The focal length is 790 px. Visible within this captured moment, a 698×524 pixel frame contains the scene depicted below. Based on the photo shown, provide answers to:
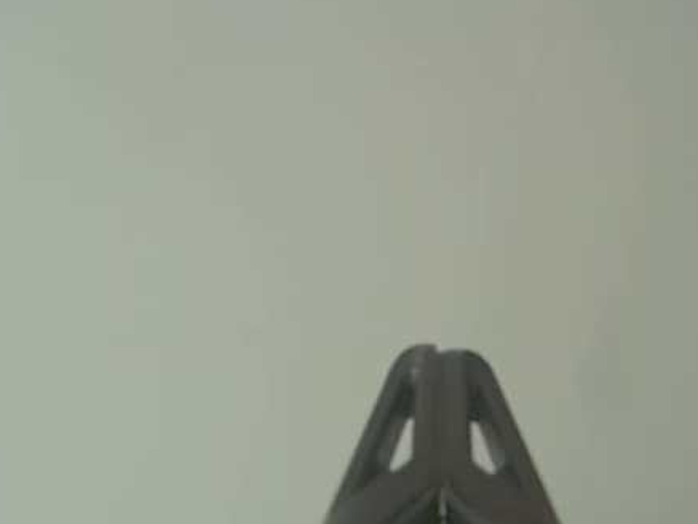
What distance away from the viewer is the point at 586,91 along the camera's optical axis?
62.8 cm

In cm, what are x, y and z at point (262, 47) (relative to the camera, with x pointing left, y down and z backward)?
(6.4, -16.3, -61.5)

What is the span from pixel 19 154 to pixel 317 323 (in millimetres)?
281

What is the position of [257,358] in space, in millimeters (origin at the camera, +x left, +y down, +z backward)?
(83, 91, -735)

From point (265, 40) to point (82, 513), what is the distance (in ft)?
1.68

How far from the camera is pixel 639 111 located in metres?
0.64

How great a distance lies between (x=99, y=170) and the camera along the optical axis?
654mm

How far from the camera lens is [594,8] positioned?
0.60 meters

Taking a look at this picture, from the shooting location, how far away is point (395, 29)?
23.99 inches

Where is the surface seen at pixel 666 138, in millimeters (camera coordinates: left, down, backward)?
(-268, -104, -645)

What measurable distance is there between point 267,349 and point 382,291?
0.12 m

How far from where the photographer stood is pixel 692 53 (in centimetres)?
61.3

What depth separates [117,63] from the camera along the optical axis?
2.033ft

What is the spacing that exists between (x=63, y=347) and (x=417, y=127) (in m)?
0.37

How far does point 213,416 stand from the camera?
761 mm

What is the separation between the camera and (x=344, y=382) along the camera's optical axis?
0.75 metres

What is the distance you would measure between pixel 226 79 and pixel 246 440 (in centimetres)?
35.2

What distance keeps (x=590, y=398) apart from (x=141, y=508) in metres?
0.47
